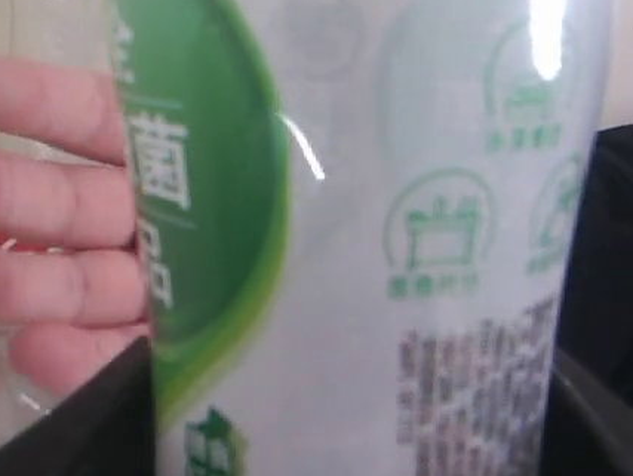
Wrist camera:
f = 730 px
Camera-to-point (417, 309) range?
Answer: 3.0 in
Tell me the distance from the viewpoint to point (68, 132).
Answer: 6.8 in
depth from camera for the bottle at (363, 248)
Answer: 2.9 in
